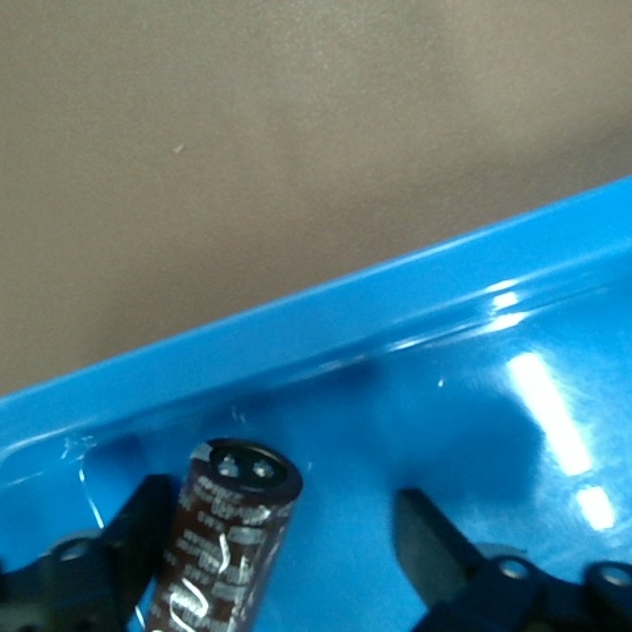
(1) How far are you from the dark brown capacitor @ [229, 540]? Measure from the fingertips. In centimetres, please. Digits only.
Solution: 4.6
